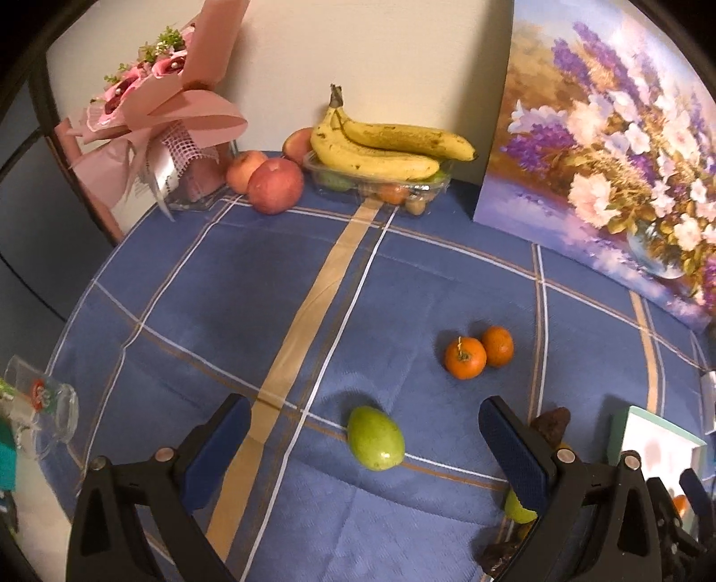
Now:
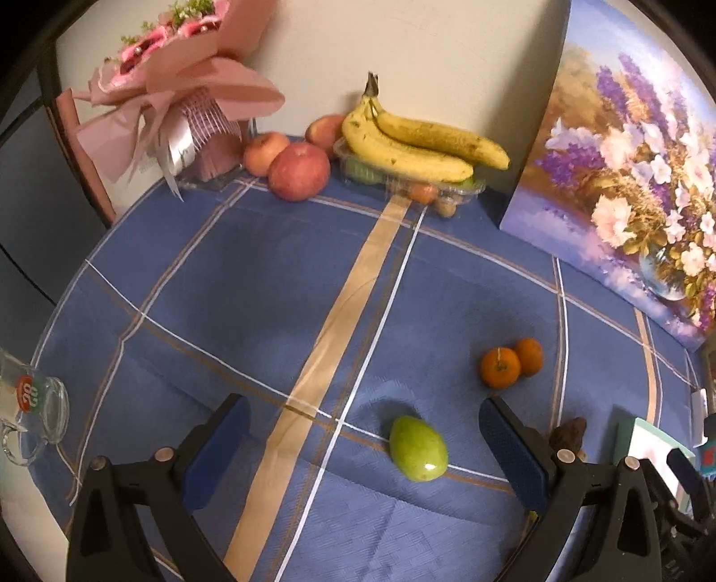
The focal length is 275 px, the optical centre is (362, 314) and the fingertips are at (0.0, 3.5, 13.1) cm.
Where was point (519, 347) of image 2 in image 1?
[485, 335]
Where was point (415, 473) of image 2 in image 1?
[368, 461]
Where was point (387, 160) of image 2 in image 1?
[352, 166]
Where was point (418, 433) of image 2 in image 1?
[369, 422]
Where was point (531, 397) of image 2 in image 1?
[505, 388]
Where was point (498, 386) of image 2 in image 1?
[464, 376]
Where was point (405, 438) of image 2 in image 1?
[358, 426]
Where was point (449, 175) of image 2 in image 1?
[414, 173]
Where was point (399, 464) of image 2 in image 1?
[354, 452]
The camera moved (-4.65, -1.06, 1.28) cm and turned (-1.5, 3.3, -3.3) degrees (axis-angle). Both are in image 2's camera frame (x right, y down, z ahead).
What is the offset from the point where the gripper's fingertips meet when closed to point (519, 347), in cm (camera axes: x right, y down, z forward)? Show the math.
Same point in image 1: (485, 335)
Lens distortion: too large to triangulate
Depth by eye ≈ 21.3 cm
Right of the camera ≈ 13.9 cm
Down from the camera ≈ 2.9 cm
Offset = (right, down, depth) − fingertips = (13.9, 2.9, 21.3) − (0.0, 3.5, 13.1) = (13.9, -0.6, 8.2) cm
Would the fingertips close on that exact spot? no
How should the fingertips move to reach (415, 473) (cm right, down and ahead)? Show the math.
Same point in image 1: (368, 461)
Lens distortion: too large to triangulate
Depth by eye ≈ 16.1 cm
Right of the camera ≈ 3.6 cm
Down from the camera ≈ 10.7 cm
Offset = (right, down, depth) − fingertips = (3.6, 10.7, 16.1) − (0.0, 3.5, 13.1) = (3.6, 7.2, 3.0) cm
Would the fingertips close on that exact spot? no
